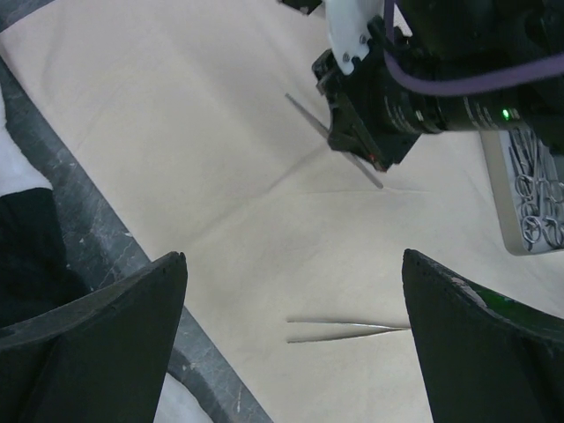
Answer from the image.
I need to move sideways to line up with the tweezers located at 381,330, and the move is 8.8 centimetres to the right.
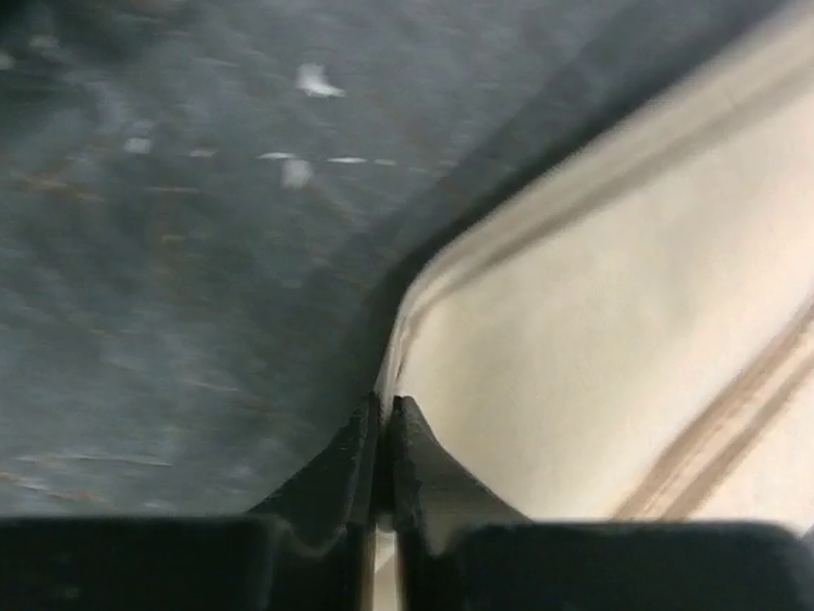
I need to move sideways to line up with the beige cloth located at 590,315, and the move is 7.8 centimetres to the right.
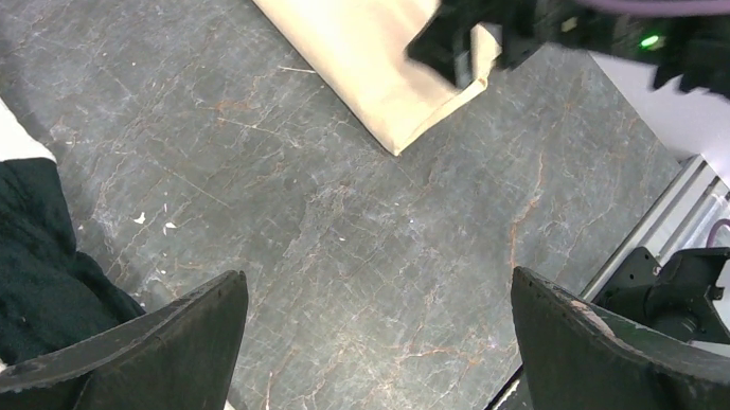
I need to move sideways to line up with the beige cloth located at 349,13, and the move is 3.2 centimetres to the left.
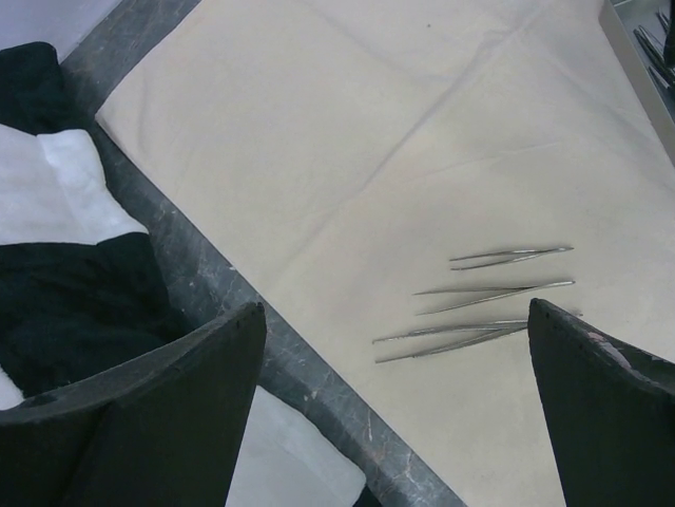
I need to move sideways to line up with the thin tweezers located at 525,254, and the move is 10.8 centimetres to the right.
